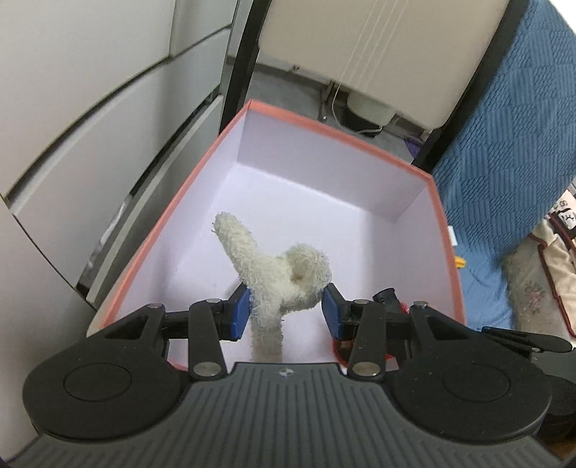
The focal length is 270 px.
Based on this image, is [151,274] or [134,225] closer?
[151,274]

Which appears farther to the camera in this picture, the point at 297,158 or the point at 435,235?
the point at 297,158

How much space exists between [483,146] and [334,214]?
28.5cm

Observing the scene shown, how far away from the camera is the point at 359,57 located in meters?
0.309

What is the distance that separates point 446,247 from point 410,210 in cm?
13.4

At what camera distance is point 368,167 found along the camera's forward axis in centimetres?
39.7

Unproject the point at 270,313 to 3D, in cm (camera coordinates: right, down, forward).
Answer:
(-0.9, 4.5, 13.6)

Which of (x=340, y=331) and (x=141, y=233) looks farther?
(x=141, y=233)

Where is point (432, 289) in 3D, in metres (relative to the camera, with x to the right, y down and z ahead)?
(0.180, 0.077, 0.300)

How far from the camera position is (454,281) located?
265 millimetres

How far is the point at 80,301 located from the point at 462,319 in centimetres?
53.2

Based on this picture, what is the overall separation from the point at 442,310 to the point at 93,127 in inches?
19.08

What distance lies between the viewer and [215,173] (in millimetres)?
325

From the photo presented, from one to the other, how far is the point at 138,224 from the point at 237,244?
1.412 ft

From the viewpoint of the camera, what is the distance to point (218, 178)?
1.177ft

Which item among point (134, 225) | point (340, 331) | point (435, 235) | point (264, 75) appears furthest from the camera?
point (264, 75)

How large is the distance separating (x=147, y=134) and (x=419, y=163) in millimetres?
477

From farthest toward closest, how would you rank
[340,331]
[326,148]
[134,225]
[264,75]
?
[264,75] > [134,225] > [326,148] > [340,331]

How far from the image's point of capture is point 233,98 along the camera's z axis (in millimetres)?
380

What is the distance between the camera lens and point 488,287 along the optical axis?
0.454m

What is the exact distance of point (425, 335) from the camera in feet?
0.239

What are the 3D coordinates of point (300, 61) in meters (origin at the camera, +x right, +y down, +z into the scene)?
(0.017, -0.233, 0.332)

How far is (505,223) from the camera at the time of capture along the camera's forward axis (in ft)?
1.467
